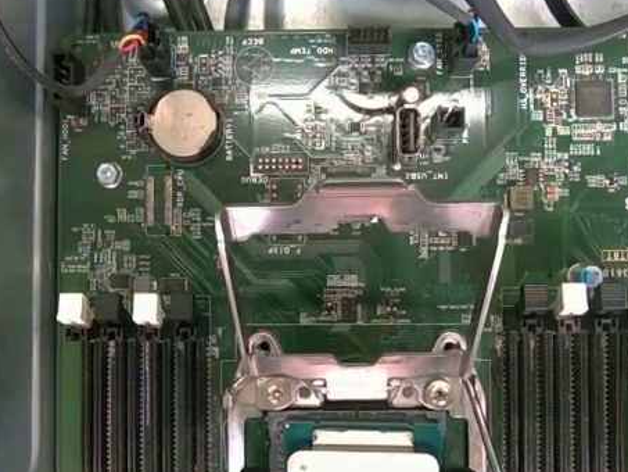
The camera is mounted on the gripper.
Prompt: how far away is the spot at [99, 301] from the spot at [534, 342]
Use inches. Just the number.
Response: 4.9

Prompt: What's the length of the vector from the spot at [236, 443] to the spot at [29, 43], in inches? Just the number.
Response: 5.1

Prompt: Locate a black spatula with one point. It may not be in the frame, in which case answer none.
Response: none

